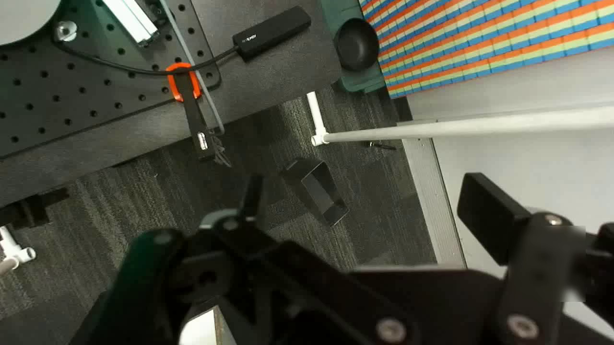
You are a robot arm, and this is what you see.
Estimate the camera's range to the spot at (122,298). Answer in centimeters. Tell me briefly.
In this image, the depth of the spot at (122,298) is roughly 8.1 cm.
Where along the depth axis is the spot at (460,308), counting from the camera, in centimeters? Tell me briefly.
Measured from the camera, the spot at (460,308) is 8.1 cm away.
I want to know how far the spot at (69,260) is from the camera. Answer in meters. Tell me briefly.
Looking through the camera, the spot at (69,260) is about 1.062 m away.
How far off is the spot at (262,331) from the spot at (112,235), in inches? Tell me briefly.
Straight-line distance, the spot at (112,235) to the spot at (262,331): 45.8 in.
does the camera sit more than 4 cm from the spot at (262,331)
Yep.
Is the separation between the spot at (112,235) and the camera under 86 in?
Yep.
